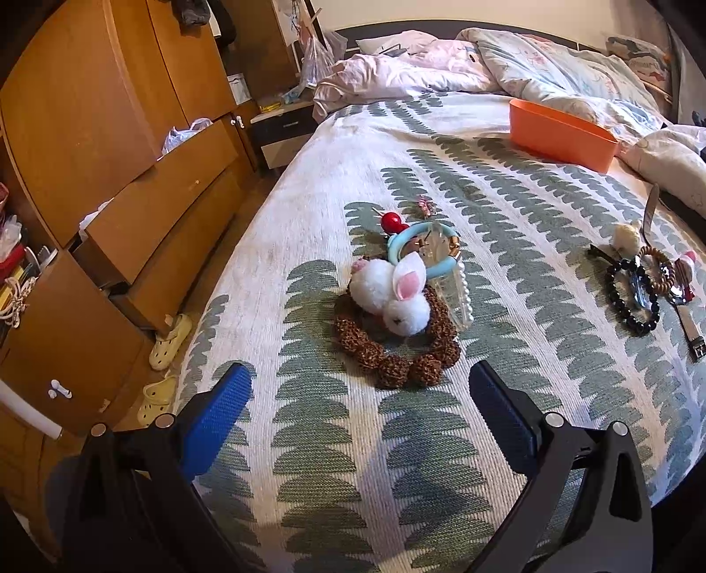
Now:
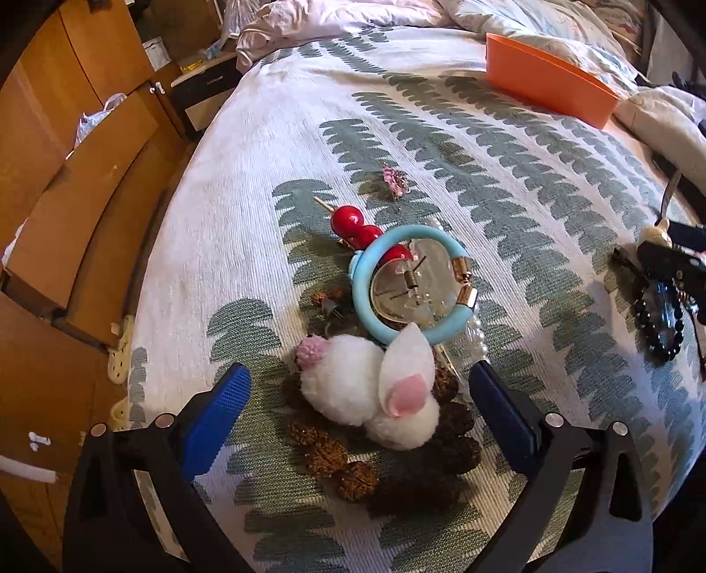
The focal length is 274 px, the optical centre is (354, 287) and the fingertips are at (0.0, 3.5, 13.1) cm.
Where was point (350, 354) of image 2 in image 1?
[378, 267]
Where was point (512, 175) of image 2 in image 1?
[512, 206]
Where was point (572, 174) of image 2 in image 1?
[560, 203]
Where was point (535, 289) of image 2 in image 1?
[514, 272]
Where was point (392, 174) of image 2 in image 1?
[425, 202]
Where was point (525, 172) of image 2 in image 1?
[523, 203]
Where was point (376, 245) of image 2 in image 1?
[406, 231]
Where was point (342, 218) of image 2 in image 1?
[388, 219]
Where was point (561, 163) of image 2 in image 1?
[553, 197]
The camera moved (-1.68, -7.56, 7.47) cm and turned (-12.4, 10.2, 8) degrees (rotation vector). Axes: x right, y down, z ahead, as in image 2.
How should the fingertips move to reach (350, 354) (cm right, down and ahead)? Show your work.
Match in image 1: (378, 267)
Lens distortion: small
With the camera's turn undone = (378, 267) rotated by (12.4, -10.2, -8) degrees = (322, 206)
Disparity in y = 206 − 354 = -148 px
Pixels from centre = 206 − 287 = -81 px
Depth = (focal length × move down − pixels from centre × move ahead) ÷ disparity = (274 × (-7.56) − (-81) × 7.47) ÷ (-148) = (-2071.44 − (-605.07)) ÷ (-148) = -1466.37 ÷ (-148) = 9.9 cm
Right of the camera = (x − centre x) × depth ÷ focal length = (350 − 354) × 9.9 ÷ 274 = -0.1 cm
Down from the camera = (y − centre y) × depth ÷ focal length = (354 − 287) × 9.9 ÷ 274 = 2.4 cm
From the fingertips = (right, down, depth) − fingertips = (-0.1, 2.4, 9.9) − (0.0, 3.5, 13.1) = (-0.1, -1.1, -3.2) cm
Between the fingers? maybe
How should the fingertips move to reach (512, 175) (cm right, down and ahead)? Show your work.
Match in image 1: (512, 206)
Lens distortion: large, but it mostly cancels out here
With the camera's turn undone = (512, 206) rotated by (12.4, -10.2, -8) degrees = (448, 127)
Disparity in x = 448 − 512 = -64 px
Pixels from centre = 448 − 354 = 94 px
Depth = (focal length × move right − pixels from centre × move ahead) ÷ disparity = (274 × (-1.68) − 94 × 7.47) ÷ (-64) = (-460.32 − 702.18) ÷ (-64) = -1162.5 ÷ (-64) = 18.2 cm
Right of the camera ≈ 12.9 cm
Down from the camera ≈ -9.2 cm
From the fingertips = (right, down, depth) − fingertips = (12.9, -9.2, 18.2) − (0.0, 3.5, 13.1) = (12.9, -12.7, 5.1) cm
Between the fingers? no
